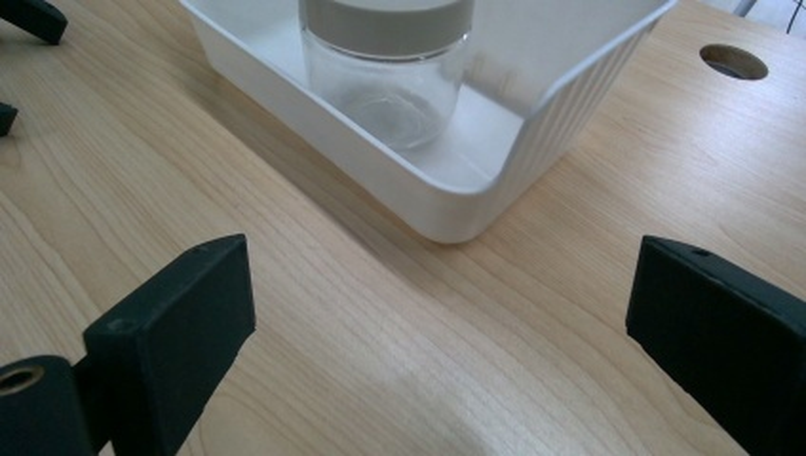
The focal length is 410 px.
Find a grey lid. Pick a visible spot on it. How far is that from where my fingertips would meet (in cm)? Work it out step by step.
Where the fingertips would meet: at (435, 251), depth ≈ 11.2 cm
Grey lid: at (371, 27), depth ≈ 15.9 cm
Ahead = object depth - fingertip depth = 15.9 - 11.2 = 4.7 cm
Right of the fingertips ≈ -2.1 cm
Down from the fingertips ≈ -8.4 cm
Total distance = √(ahead² + right² + down²) = √(4.7² + (-2.1)² + (-8.4)²) = 9.9 cm
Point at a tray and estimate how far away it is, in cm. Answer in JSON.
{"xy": [552, 46], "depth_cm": 23.4}
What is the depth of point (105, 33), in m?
0.294
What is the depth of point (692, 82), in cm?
30.1
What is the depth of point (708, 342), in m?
0.074
